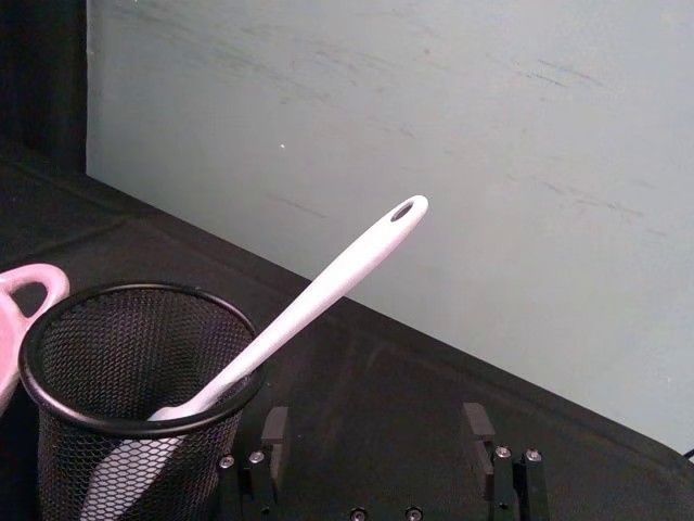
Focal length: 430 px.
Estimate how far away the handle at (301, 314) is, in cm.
16.9
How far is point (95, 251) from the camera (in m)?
0.385
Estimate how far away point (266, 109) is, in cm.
70.8
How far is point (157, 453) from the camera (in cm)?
14.8
